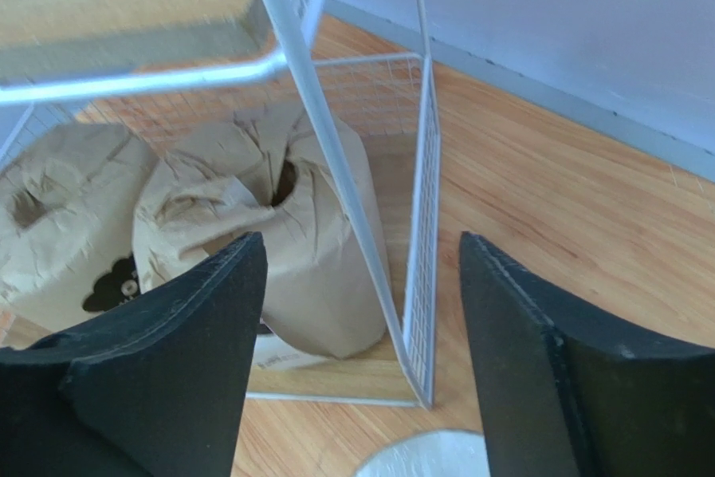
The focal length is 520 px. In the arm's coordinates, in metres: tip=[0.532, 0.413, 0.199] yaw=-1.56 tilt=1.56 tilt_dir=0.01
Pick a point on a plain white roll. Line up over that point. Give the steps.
Plain white roll: pixel (47, 224)
Where the gripper would land: (359, 247)
Error right in the image ≈ -0.165 m
Error up in the image ≈ 0.062 m
Image right, in the arm's axes = (cos(yaw), sin(yaw)) = (cos(-1.56), sin(-1.56)) = (0.011, -1.000)
Image up, in the arm's axes = (-sin(yaw), cos(yaw)) = (1.000, 0.011)
Move = error right * image right + error up * image up = -0.165 * (0.011, -1.000) + 0.062 * (1.000, 0.011) = (0.060, 0.166) m
New position = tip + move = (0.532, 0.413) + (0.060, 0.166) = (0.592, 0.579) m
Distance to move = sqrt(0.060^2 + 0.166^2) = 0.177 m
Lined up before moving (within 0.02 m)? 0.177 >= 0.02, so no
